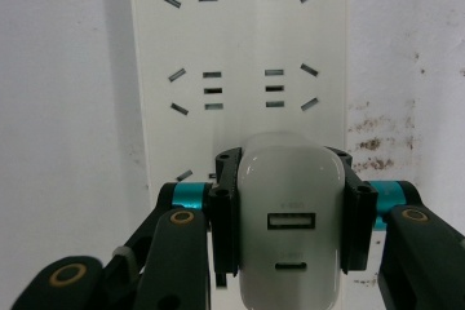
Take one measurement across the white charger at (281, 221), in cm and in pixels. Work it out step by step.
Real size: about 2.9 cm
Edges: (240, 221), (341, 221)
Size in pixels = 341 - 240 = 101 px
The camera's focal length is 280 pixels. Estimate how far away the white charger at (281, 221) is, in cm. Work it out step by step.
Depth = focal length * real size / size in pixels = 280 * 2.9 / 101 = 8.0 cm
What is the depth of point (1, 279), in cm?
15.9
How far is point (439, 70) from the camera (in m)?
0.14
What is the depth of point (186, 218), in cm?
7.1
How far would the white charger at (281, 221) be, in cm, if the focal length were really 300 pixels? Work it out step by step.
Depth = focal length * real size / size in pixels = 300 * 2.9 / 101 = 8.6 cm
